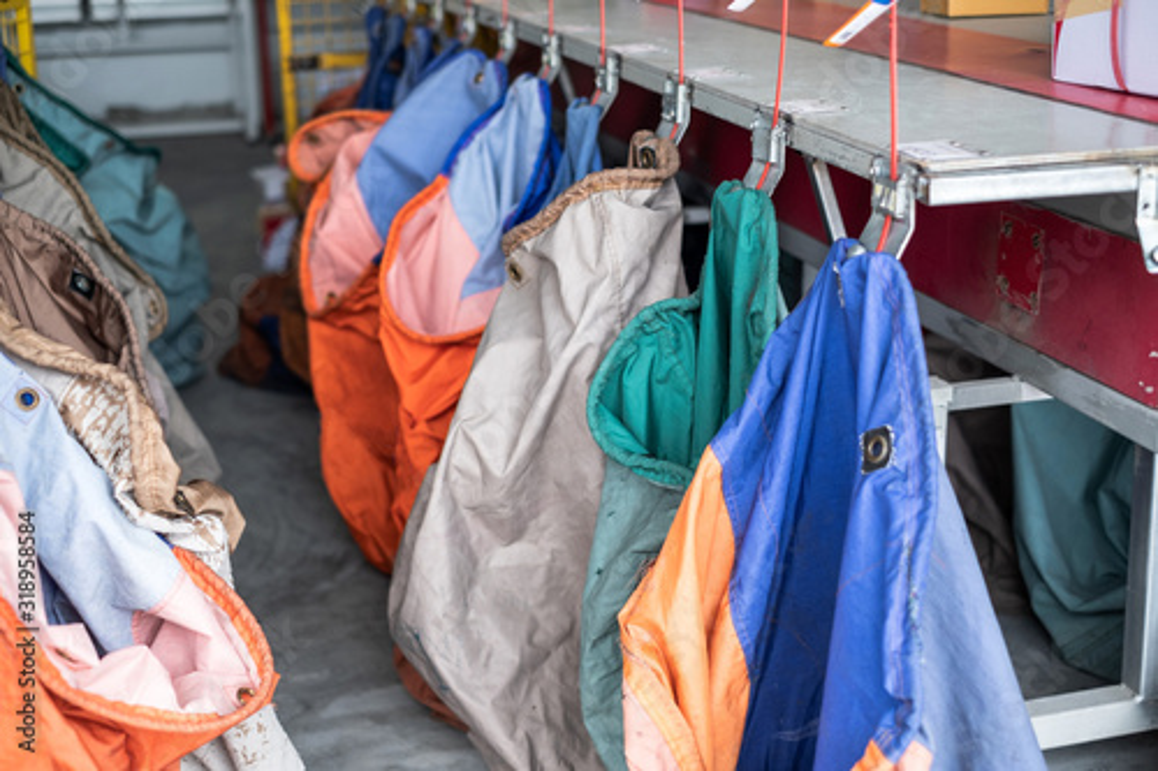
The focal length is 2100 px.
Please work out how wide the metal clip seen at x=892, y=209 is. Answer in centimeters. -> I'd say 5.2 cm.
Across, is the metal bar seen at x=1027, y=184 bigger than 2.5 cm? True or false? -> true
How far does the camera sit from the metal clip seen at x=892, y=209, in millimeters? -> I'd estimate 2598 mm.
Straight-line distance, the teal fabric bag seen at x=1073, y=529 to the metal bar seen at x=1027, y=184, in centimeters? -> About 149.6 cm.
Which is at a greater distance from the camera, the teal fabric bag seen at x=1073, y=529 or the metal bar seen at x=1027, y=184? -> The more distant is the teal fabric bag.
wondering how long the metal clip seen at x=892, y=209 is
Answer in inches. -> Estimated 4.3 in.
